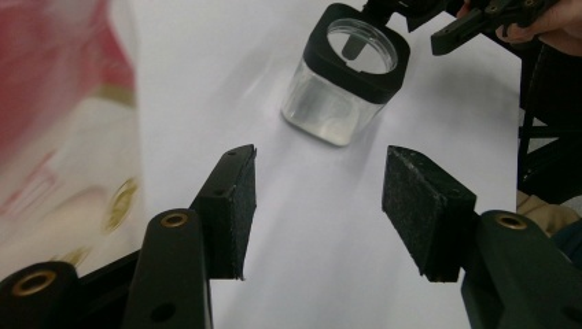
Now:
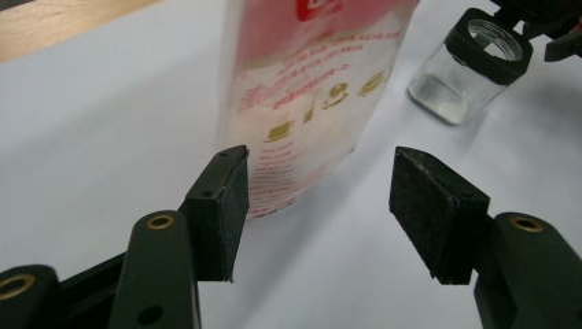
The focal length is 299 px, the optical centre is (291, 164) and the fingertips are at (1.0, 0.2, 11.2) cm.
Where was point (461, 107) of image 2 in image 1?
[349, 122]
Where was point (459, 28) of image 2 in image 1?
[316, 41]
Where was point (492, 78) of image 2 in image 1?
[366, 98]
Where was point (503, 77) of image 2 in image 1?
[376, 96]
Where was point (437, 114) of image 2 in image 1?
[319, 137]
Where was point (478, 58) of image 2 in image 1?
[345, 77]
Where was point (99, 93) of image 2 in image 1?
out of view
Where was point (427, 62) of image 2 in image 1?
[295, 78]
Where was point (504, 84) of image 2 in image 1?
[380, 103]
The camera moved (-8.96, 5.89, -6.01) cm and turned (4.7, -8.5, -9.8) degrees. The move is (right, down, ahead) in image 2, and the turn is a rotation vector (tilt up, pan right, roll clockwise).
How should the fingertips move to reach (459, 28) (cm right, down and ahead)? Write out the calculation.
Match in image 1: (316, 41)
Lens distortion: small
Corrected for the turn = (316, 41) rotated by (-4.7, 8.5, 9.8) degrees = (379, 75)
Disparity in x = 379 - 459 = -80 px
Pixels from centre = 379 - 291 = 88 px
Depth = (focal length * move right - pixels from centre * move ahead) / disparity = (299 * (-8.96) - 88 * (-6.01)) / (-80) = (-2679.04 - (-528.88)) / (-80) = -2150.16 / (-80) = 26.9 cm
Right of the camera: about 15.3 cm
Down from the camera: about -12.5 cm
From the fingertips = (right, down, depth) - fingertips = (15.3, -12.5, 26.9) - (1.0, 0.2, 11.2) = (14.3, -12.7, 15.7) cm
Between the fingers? no
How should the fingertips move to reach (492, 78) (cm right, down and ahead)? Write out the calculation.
Match in image 1: (366, 98)
Lens distortion: small
Corrected for the turn = (366, 98) rotated by (-4.7, 8.5, 9.8) degrees = (422, 139)
Disparity in x = 422 - 492 = -70 px
Pixels from centre = 422 - 291 = 131 px
Depth = (focal length * move right - pixels from centre * move ahead) / disparity = (299 * (-8.96) - 131 * (-6.01)) / (-70) = (-2679.04 - (-787.31)) / (-70) = -1891.73 / (-70) = 27.0 cm
Right of the camera: about 18.4 cm
Down from the camera: about -7.9 cm
From the fingertips = (right, down, depth) - fingertips = (18.4, -7.9, 27.0) - (1.0, 0.2, 11.2) = (17.4, -8.1, 15.8) cm
Between the fingers? no
